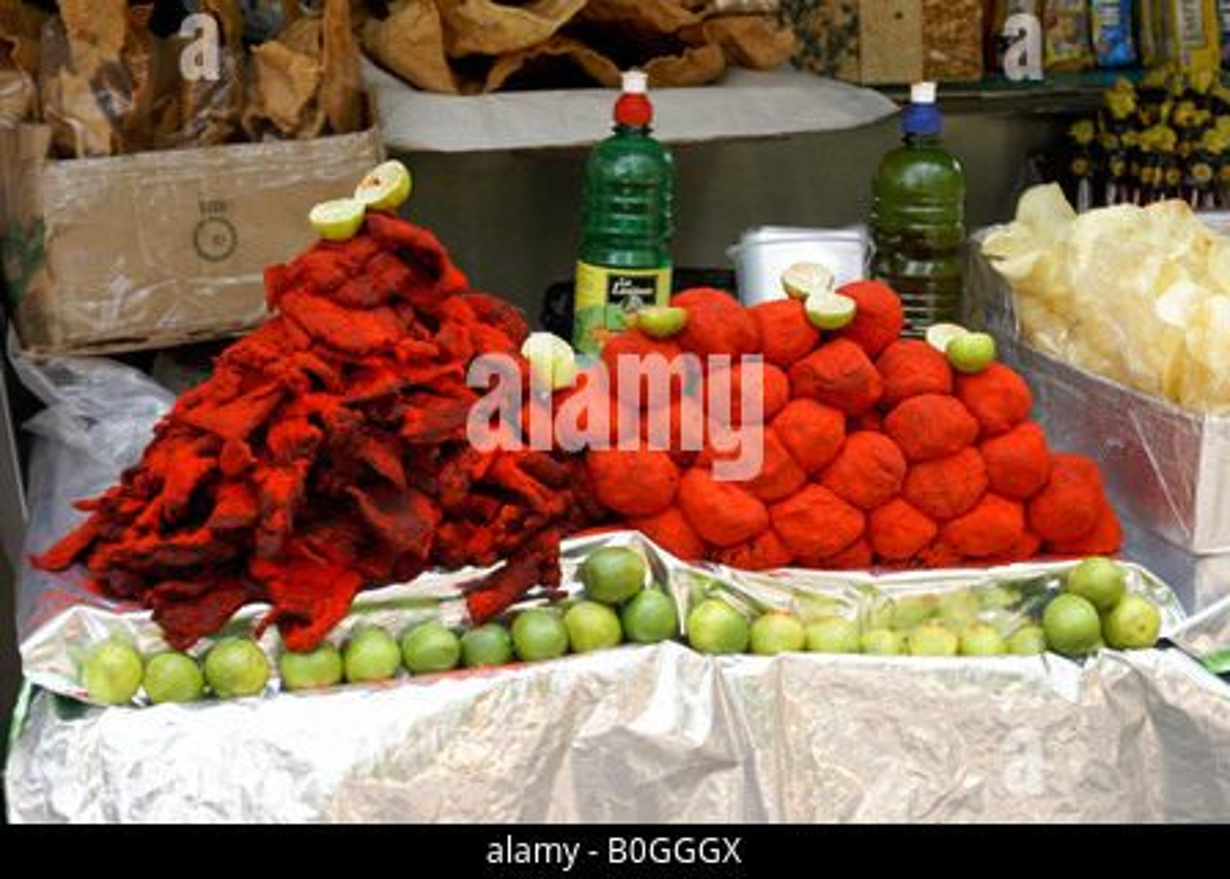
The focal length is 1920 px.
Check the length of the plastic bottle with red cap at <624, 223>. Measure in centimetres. approximately 26.7 cm
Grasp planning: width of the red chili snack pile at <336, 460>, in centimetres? approximately 37.9 cm
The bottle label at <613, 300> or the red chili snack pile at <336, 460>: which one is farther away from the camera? the bottle label
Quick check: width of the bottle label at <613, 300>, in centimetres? approximately 7.2 cm
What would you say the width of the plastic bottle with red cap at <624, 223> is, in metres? approximately 0.087 m
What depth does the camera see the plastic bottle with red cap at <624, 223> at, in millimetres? approximately 1860 mm
